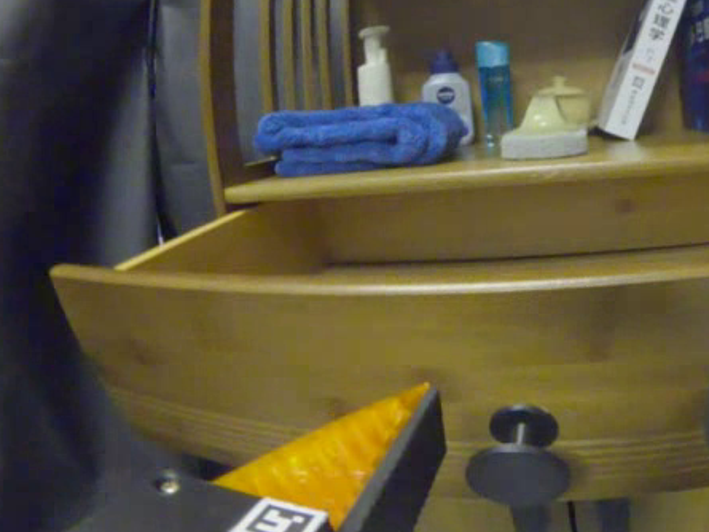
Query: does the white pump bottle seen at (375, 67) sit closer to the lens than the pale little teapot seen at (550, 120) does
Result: no
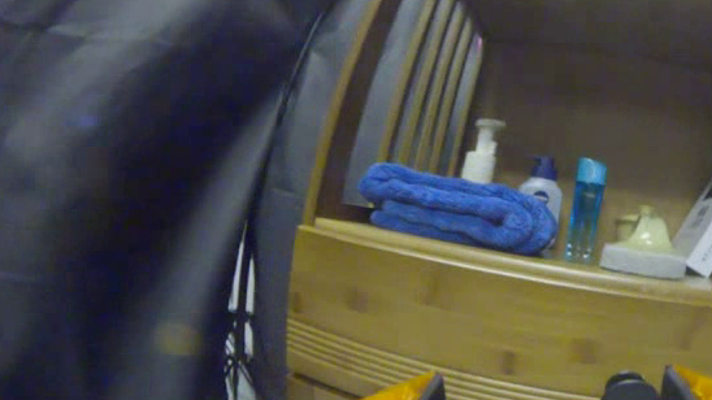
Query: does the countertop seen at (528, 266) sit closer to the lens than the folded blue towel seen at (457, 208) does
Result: yes
